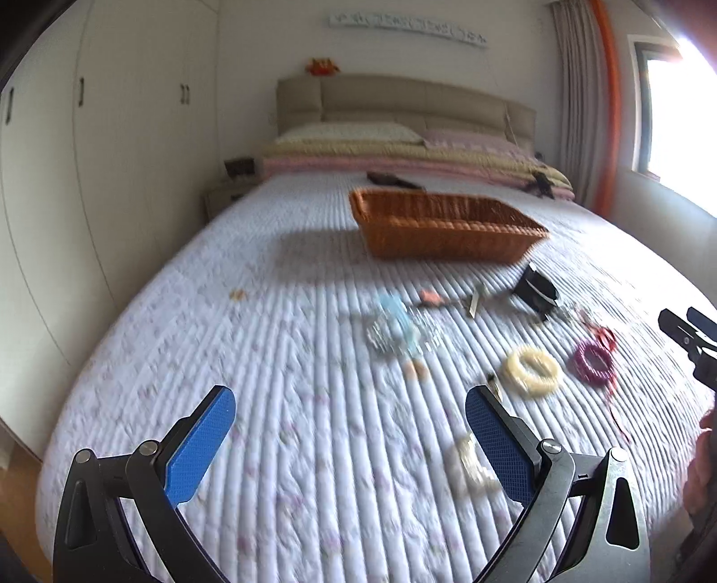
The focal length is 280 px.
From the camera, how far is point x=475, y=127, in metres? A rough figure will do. Approximately 1.50 m
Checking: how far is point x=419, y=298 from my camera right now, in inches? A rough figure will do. Approximately 11 in
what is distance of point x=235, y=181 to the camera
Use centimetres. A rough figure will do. Approximately 157 cm
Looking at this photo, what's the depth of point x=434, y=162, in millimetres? Approximately 1142 mm
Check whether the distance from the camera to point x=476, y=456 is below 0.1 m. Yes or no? No
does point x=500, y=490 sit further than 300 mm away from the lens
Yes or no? No
